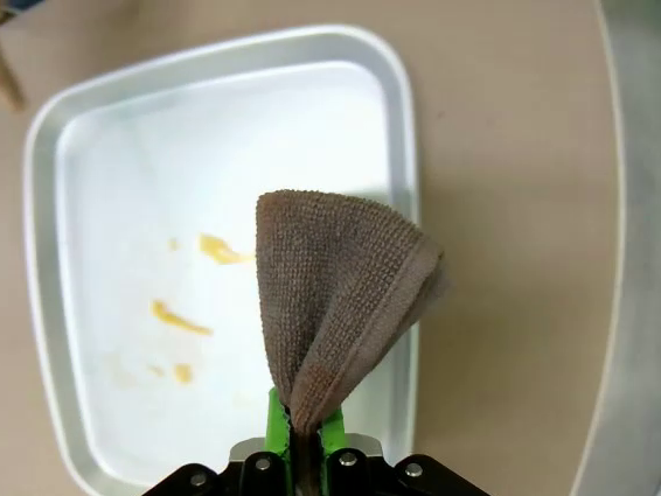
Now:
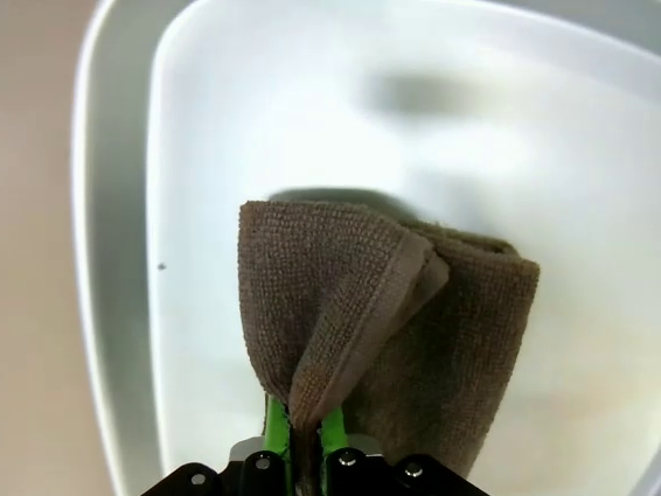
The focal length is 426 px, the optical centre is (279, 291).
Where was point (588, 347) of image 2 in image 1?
hidden
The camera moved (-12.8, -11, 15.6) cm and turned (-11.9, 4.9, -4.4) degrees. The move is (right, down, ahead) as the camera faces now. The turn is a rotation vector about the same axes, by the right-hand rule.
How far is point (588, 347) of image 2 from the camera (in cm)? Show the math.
In image 1: hidden, so can't triangulate
Estimated depth ≈ 12.0 cm
